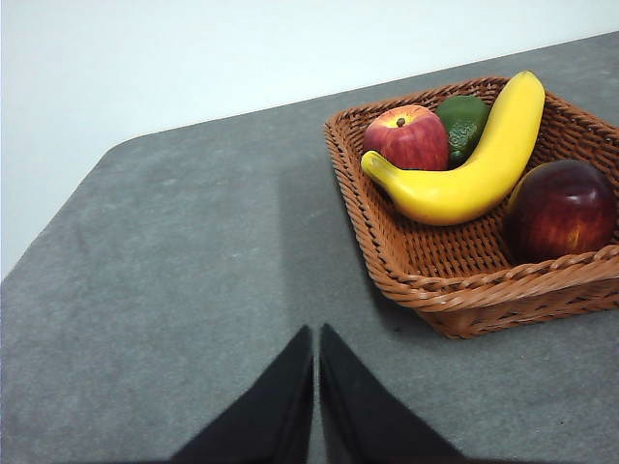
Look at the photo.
<question>Based on this photo, what's the distance between the yellow banana @ (479, 164) and the plum @ (562, 208)?</question>
<answer>8.4cm.</answer>
<question>Check whether the wicker basket @ (464, 299) lies at a greater depth than the red apple @ (408, 137). (Y/N)</question>
<answer>N.</answer>
<question>Does the yellow banana @ (479, 164) appear closer to the camera than the plum @ (562, 208) in this picture? (Y/N)</question>
<answer>N.</answer>
<question>depth of the spot at (184, 18) relative to the green fruit @ (462, 121), how much more</question>
<answer>24.4cm.</answer>
<question>dist the spot at (184, 18) to the spot at (577, 199)?</question>
<answer>57.2cm.</answer>
<question>Not the pixel distance, the real one: how far is the green fruit @ (462, 121) from the red apple @ (408, 137)?</question>
<answer>7.1cm.</answer>
